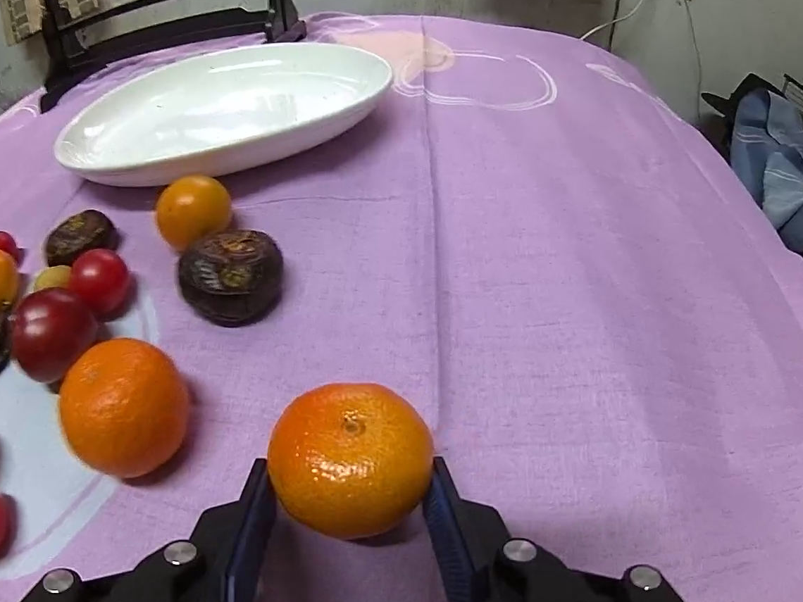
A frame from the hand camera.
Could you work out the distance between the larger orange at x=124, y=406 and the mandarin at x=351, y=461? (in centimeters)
6.7 cm
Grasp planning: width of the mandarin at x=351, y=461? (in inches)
1.6 in
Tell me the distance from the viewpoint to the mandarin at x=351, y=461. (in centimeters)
9.8 cm
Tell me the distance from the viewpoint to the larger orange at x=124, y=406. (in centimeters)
11.1 cm
